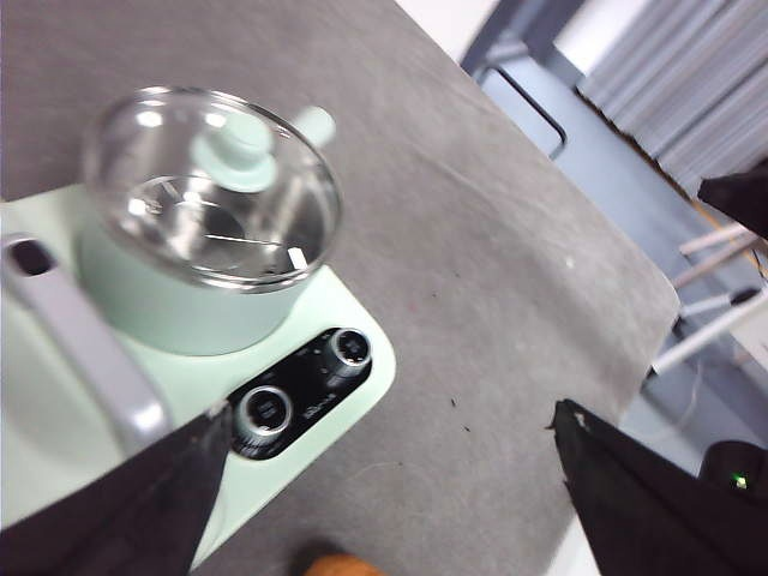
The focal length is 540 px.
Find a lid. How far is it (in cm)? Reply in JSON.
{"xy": [235, 189], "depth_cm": 32.0}
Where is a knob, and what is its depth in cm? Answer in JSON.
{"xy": [265, 408], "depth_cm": 34.9}
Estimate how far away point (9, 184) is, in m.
0.43
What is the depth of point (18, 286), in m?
0.27
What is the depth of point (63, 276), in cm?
28.0
